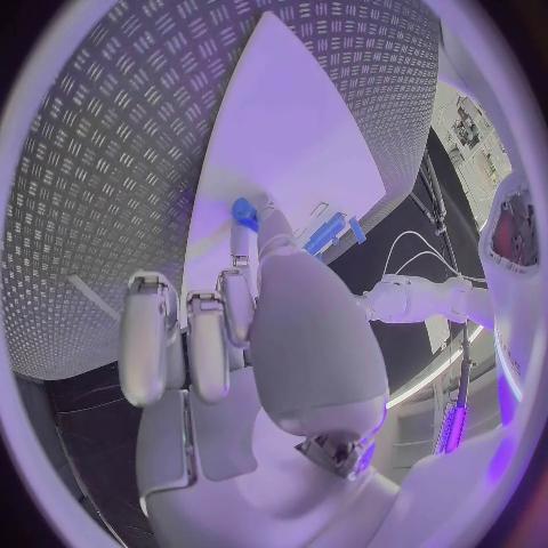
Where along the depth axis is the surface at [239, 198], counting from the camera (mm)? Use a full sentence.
The camera sees the surface at [239, 198] at a depth of 105 mm.
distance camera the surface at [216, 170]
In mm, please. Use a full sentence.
The depth of the surface at [216, 170] is 78 mm.
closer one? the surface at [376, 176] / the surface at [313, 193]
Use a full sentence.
Between the surface at [376, 176] and the surface at [313, 193], the one closer to the camera is the surface at [313, 193].
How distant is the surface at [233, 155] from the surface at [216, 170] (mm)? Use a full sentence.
The distance separating the surface at [216, 170] and the surface at [233, 155] is roughly 12 mm.
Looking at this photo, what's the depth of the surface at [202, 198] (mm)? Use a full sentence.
Along the camera's viewing axis, the surface at [202, 198] is 88 mm out.
